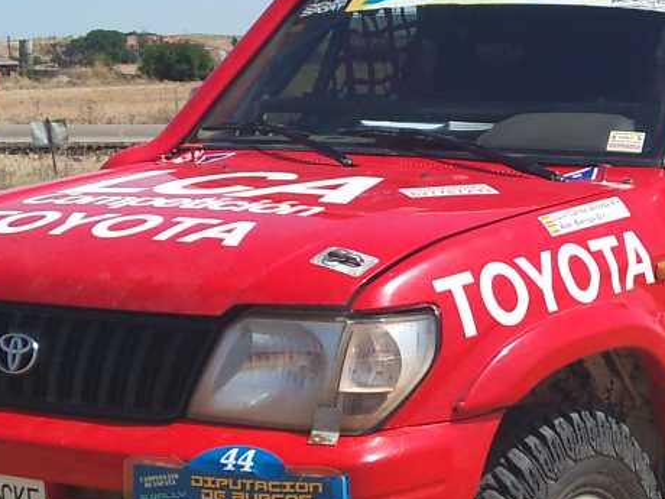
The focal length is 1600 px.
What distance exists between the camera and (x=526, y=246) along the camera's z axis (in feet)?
11.8

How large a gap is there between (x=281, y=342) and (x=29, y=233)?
81 cm

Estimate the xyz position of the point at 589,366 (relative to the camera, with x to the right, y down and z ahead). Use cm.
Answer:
(62, 29, 385)

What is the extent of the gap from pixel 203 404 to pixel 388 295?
1.46 feet

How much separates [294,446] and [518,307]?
62 cm

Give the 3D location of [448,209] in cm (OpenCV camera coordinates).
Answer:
(27, -9, 373)

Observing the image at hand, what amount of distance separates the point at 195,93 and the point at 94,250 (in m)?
1.72

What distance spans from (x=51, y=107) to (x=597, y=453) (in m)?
49.2

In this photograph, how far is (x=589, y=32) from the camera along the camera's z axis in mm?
4532

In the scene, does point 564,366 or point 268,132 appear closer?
point 564,366

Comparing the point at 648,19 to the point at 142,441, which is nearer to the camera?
the point at 142,441

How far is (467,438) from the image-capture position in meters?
3.34

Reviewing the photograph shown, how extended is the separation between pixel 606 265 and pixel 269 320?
903mm

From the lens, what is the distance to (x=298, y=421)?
10.7ft

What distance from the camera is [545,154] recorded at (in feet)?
14.0

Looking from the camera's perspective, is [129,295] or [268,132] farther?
[268,132]

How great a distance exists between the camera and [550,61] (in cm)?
451

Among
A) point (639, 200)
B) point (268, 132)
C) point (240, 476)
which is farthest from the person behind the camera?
point (268, 132)

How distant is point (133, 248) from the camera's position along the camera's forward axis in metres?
3.59

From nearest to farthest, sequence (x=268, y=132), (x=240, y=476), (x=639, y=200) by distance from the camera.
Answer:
(x=240, y=476), (x=639, y=200), (x=268, y=132)

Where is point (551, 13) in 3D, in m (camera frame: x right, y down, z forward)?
(0.64, -0.68, 4.62)

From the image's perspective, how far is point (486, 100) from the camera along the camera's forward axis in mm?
4541

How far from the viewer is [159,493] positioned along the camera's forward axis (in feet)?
10.8
